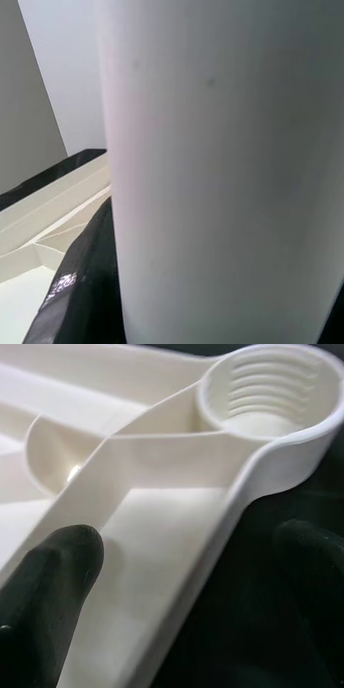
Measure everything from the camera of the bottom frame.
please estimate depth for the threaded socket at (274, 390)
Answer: 126 millimeters
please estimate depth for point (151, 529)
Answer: 119 millimeters
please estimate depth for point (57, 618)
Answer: 66 millimeters
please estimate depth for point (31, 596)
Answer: 58 millimeters
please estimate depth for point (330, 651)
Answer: 71 millimeters
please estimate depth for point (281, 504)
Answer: 113 millimeters
